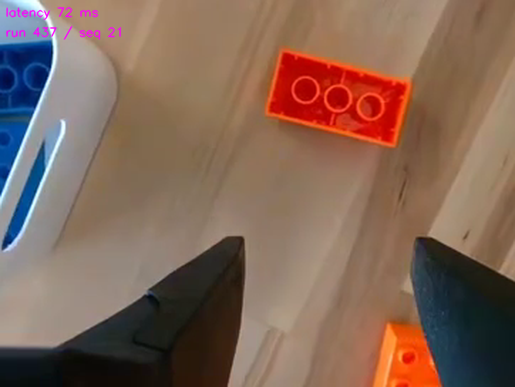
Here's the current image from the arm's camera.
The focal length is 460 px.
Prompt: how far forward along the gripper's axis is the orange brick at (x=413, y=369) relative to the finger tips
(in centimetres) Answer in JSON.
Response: {"value_cm": 8.7}

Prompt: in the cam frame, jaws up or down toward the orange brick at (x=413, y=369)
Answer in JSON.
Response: {"value": "down"}

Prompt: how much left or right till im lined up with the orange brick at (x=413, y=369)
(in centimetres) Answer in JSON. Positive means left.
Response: {"left_cm": -4.9}

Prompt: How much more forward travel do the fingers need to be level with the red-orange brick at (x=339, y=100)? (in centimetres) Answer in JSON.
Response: {"value_cm": 12.7}

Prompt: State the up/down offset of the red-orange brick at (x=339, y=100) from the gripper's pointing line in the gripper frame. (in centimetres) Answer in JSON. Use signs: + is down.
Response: {"down_cm": -1.6}

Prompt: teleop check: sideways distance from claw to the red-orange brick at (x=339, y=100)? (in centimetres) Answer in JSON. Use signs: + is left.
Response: {"left_cm": -1.2}

